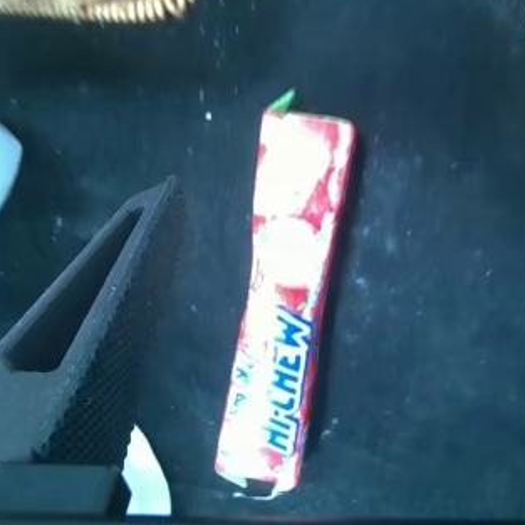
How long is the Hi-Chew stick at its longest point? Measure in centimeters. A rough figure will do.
13 cm

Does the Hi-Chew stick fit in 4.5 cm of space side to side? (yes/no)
Yes

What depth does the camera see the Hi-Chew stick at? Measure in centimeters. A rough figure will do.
17 cm

